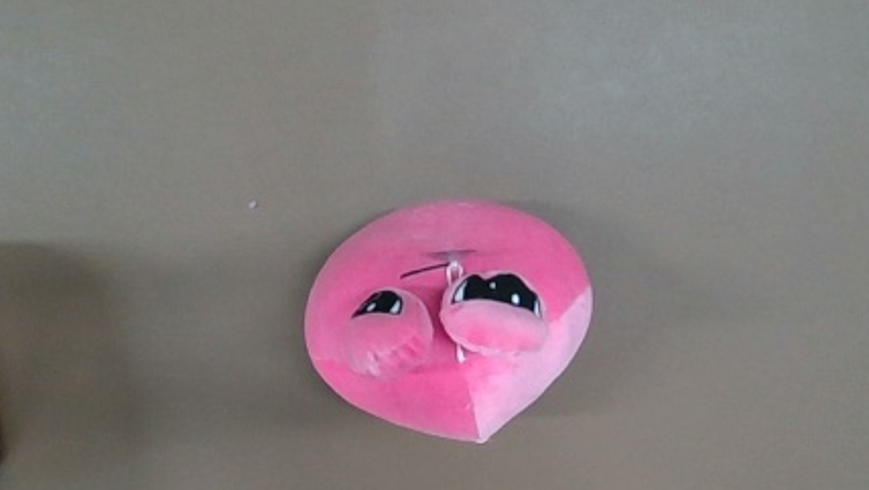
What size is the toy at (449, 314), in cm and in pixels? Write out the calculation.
Physical span: about 16.9 cm
Edge pixels: (321, 272), (572, 355)
Span in the image = sqrt((572 - 321)^2 + (355 - 272)^2) = 264 px
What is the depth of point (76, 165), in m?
0.570
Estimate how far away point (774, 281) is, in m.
0.585
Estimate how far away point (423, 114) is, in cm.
56.0
